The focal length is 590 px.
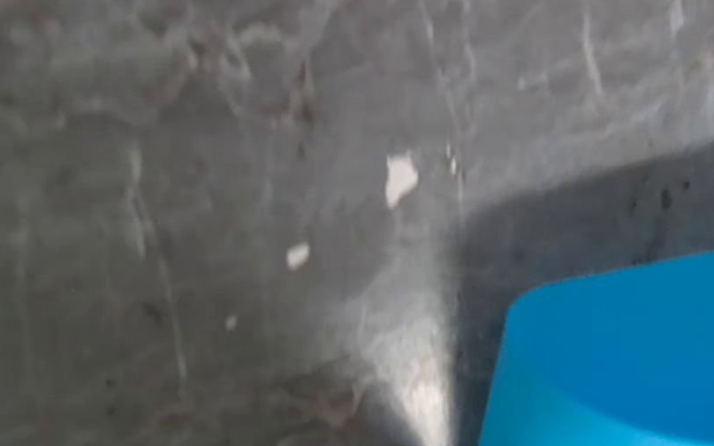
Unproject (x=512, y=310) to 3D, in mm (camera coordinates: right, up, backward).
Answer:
(24, -12, -89)

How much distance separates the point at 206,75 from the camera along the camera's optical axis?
7.1cm

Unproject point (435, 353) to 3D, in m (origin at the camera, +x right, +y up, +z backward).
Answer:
(0.012, -0.018, -0.088)

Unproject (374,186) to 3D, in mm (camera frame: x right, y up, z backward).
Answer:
(3, 5, -79)

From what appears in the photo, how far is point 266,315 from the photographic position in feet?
0.266

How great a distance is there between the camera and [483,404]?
0.093 m

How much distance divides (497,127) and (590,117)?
15mm

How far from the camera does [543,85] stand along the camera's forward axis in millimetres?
80

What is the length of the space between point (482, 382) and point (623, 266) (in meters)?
0.029

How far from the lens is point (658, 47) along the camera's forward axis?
0.082m

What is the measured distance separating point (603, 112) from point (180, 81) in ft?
0.189

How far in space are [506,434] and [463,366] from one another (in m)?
0.014

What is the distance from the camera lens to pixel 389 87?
0.076 meters

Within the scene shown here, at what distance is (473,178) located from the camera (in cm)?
8.2

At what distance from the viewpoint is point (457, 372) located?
0.090 m

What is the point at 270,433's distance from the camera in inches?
3.39

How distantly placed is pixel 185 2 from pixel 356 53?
2.0 centimetres

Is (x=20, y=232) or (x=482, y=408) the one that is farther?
(x=482, y=408)

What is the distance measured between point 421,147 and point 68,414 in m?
0.055

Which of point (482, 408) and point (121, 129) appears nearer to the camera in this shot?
point (121, 129)
